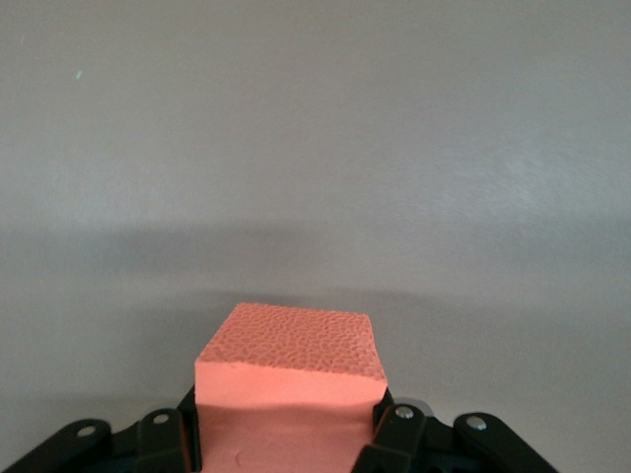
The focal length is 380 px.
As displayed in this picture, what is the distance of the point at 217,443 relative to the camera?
0.118 meters

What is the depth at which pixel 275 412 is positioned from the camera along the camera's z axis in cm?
11.4

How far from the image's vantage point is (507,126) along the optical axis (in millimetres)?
236

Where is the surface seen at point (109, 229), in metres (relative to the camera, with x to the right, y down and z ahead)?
(-0.137, -0.006, 0.250)

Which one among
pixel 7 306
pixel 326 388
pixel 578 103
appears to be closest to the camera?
pixel 326 388

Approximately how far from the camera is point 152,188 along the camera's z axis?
0.247 metres

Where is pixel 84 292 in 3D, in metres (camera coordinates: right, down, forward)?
(-0.156, 0.036, 0.253)

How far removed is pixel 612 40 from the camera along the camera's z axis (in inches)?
9.09

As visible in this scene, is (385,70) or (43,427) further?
(43,427)

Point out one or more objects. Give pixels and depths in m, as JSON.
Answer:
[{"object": "orange block", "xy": [288, 394], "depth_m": 0.113}]

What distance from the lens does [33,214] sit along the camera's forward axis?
0.252 meters

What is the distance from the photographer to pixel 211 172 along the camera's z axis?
0.804 ft

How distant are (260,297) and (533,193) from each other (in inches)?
7.27

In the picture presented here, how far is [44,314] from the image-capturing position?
10.03 inches

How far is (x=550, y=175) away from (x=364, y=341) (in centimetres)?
17.8

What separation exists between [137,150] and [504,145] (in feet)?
0.767

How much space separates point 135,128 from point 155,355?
0.491ft

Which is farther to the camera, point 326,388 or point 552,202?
point 552,202
